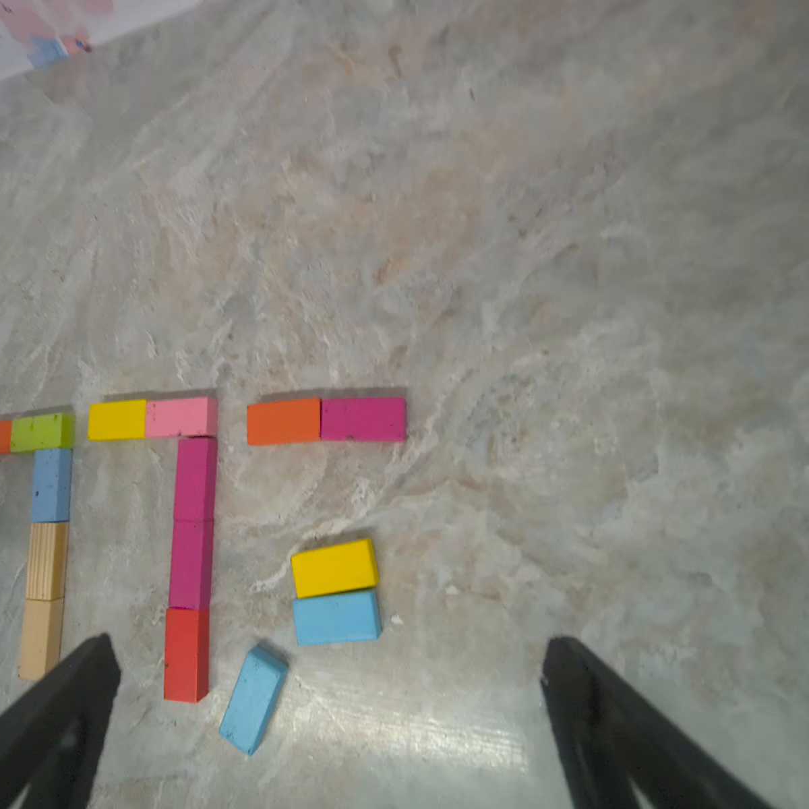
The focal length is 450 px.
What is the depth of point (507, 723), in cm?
28.0
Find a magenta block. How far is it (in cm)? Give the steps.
Position in the image: (355, 419)
Edges: (321, 420), (406, 420)
Apparent size = 406 - 321 = 85 px
True size ~ 6.1 cm
Distance from the camera = focal length * true size / apparent size = 450 * 6.1 / 85 = 32.3 cm
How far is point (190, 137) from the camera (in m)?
0.431
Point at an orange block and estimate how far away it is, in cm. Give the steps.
Position in the image: (279, 423)
Edges: (247, 425), (320, 419)
Apparent size = sqrt((320 - 247)**2 + (425 - 419)**2) = 73 px
True size ~ 5.8 cm
Distance from the camera = focal length * true size / apparent size = 450 * 5.8 / 73 = 35.8 cm
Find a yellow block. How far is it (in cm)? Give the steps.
Position in the image: (337, 568)
Edges: (294, 577), (375, 561)
Apparent size = sqrt((375 - 294)**2 + (577 - 561)**2) = 83 px
True size ~ 5.9 cm
Distance from the camera = focal length * true size / apparent size = 450 * 5.9 / 83 = 32.0 cm
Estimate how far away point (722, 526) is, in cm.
26.3
